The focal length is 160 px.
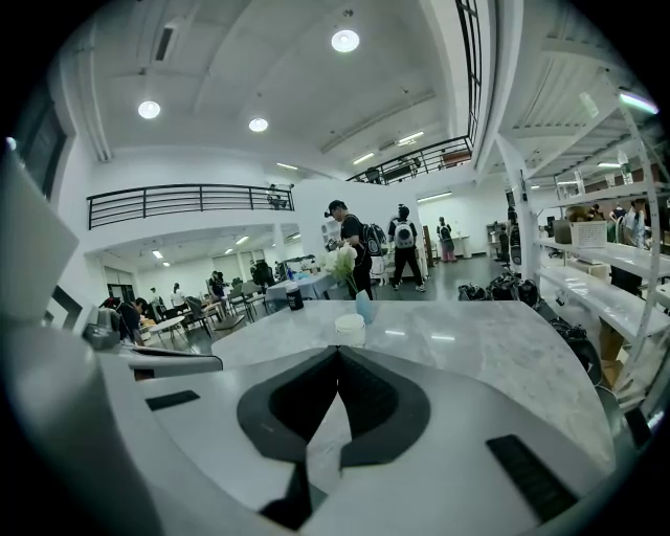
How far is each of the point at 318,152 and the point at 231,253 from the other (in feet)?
17.311

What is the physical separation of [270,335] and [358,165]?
682.0 centimetres

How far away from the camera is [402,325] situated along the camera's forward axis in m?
0.495

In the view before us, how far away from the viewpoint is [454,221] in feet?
13.442

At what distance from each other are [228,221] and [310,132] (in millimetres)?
4226

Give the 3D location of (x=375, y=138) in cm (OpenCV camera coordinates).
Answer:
(139.1, -504.1, 495.2)

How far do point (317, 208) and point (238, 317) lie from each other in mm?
3640

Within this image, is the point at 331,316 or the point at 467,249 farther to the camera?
the point at 467,249

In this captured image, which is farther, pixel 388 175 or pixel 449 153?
pixel 388 175

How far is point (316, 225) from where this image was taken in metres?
4.614

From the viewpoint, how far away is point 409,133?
14.212 feet

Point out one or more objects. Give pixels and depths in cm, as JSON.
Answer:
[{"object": "cup", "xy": [349, 329], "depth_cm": 36.6}]

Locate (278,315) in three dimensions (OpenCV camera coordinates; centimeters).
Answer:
(-33.7, 25.6, 84.0)

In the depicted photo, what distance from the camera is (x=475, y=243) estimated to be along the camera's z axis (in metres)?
3.864

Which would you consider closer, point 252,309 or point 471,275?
point 471,275

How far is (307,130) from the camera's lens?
443.3 cm

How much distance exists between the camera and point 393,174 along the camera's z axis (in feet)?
14.887

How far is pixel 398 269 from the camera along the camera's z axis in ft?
10.001
